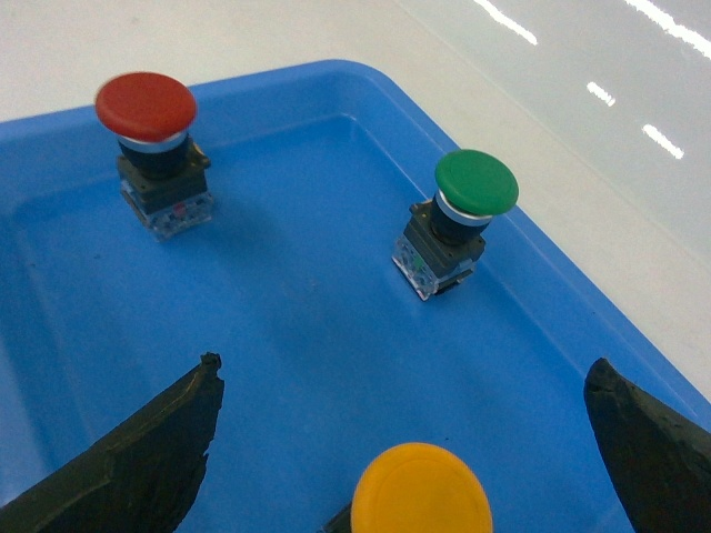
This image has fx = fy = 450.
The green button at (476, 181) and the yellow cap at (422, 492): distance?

0.13m.

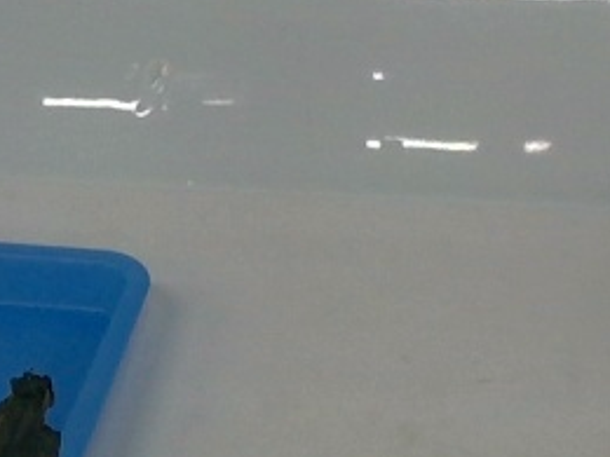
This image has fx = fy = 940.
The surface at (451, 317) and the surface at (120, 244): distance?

0.22m.

